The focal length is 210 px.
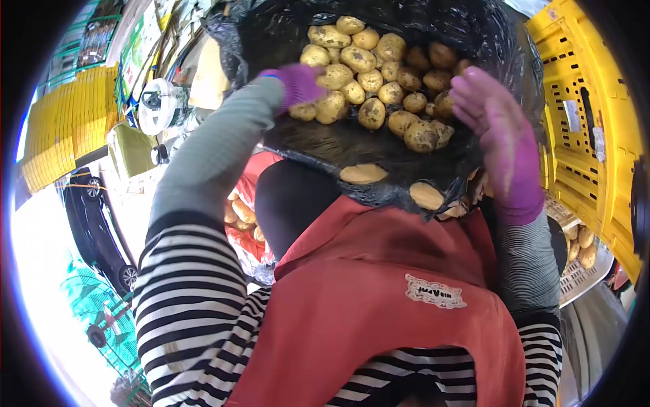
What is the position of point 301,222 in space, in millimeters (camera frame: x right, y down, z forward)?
(-50, 26, 348)

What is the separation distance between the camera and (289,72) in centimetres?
25.6

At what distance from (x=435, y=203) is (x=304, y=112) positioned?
0.368 metres

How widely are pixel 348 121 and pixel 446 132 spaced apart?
306mm

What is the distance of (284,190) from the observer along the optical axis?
0.340 m

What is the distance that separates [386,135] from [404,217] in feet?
1.084

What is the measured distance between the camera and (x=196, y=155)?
0.196 m

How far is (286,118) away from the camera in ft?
1.622

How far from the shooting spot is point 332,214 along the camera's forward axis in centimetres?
31.4

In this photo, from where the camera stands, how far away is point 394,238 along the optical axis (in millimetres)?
319

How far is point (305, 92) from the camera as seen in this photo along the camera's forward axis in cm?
28.7

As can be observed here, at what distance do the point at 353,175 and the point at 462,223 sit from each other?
0.786 feet

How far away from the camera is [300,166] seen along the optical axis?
34.2cm

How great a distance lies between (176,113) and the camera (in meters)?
0.671

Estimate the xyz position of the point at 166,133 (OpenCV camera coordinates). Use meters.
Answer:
(-0.973, -0.433, 0.879)

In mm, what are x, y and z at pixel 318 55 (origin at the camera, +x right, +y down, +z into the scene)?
(-35, -418, 463)

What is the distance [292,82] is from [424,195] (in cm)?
25.5

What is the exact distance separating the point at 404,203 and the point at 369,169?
7.8 centimetres
